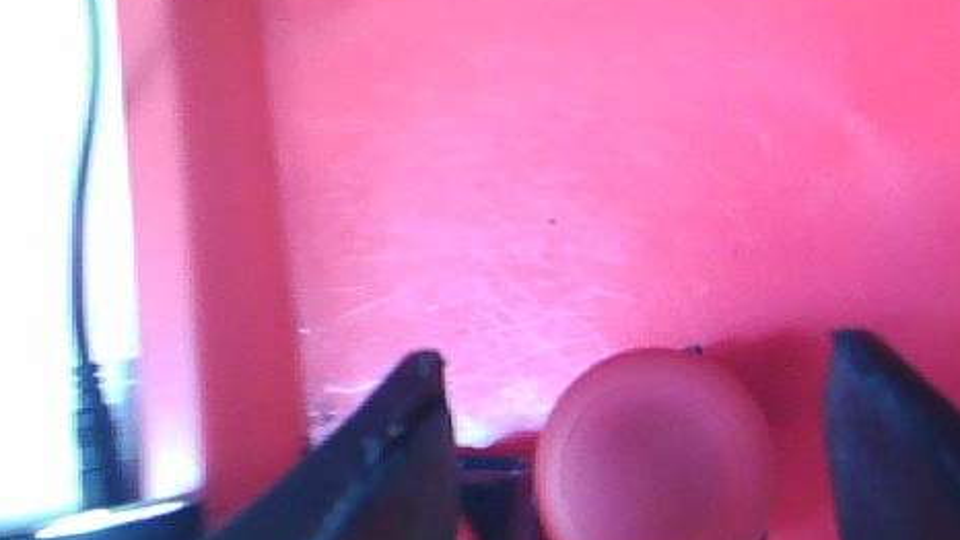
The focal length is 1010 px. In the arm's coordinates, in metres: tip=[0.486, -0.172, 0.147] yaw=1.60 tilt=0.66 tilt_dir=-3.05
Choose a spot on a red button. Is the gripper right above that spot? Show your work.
Red button: at (658, 466)
Where the gripper would land: (671, 431)
Offset right in the picture ≈ -0.002 m
Offset up in the picture ≈ -0.006 m
Picture right, in the arm's axes = (cos(yaw), sin(yaw)) = (cos(1.60), sin(1.60)) = (-0.029, 1.000)
Picture up, in the arm's axes = (-sin(yaw), cos(yaw)) = (-1.000, -0.029)
Move = offset right · picture right + offset up · picture up = -0.002 · (-0.029, 1.000) + (-0.006) · (-1.000, -0.029) = (0.006, -0.002) m
Target = tip + move = (0.486, -0.172) + (0.006, -0.002) = (0.492, -0.174) m
Distance to move = √(0.006² + (-0.002)²) = 0.006 m
Lined up (within 0.02 m)? 0.006 < 0.02, so yes
